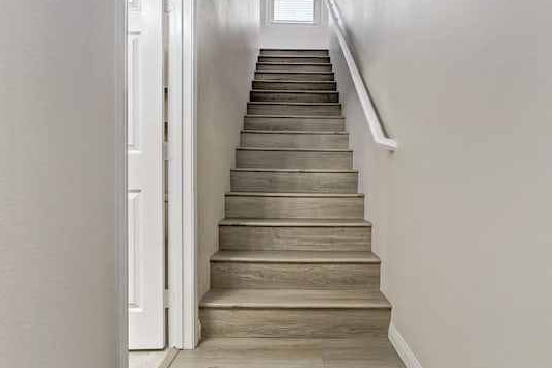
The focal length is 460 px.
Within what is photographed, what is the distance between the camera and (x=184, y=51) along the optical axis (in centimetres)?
208

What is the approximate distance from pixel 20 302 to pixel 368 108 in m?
1.95

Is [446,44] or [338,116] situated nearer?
[446,44]

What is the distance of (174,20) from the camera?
206cm

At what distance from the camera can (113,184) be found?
123 cm

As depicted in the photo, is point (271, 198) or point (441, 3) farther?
point (271, 198)

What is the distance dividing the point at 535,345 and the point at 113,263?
3.45ft

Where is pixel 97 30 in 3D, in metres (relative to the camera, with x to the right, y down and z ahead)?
(-0.43, -0.37, 1.13)

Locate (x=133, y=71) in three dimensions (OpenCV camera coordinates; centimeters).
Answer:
(-62, -49, 202)

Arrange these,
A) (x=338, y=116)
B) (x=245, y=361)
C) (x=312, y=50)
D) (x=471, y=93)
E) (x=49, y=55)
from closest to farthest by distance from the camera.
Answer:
(x=49, y=55)
(x=471, y=93)
(x=245, y=361)
(x=338, y=116)
(x=312, y=50)

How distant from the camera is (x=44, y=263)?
0.91 meters

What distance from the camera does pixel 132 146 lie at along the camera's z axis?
203 cm

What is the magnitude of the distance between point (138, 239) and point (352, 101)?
210cm

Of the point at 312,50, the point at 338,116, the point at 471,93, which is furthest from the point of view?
the point at 312,50

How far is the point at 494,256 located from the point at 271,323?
1.31 m

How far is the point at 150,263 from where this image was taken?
2.06m

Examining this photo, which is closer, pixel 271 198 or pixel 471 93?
pixel 471 93

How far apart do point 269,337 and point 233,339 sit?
0.17 metres

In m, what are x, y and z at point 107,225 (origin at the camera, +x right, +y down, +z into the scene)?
(-0.43, 0.11, 1.21)

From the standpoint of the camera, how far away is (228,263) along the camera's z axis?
8.12 feet

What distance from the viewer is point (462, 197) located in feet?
4.57

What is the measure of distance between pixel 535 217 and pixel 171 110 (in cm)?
156

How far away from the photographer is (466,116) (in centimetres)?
136
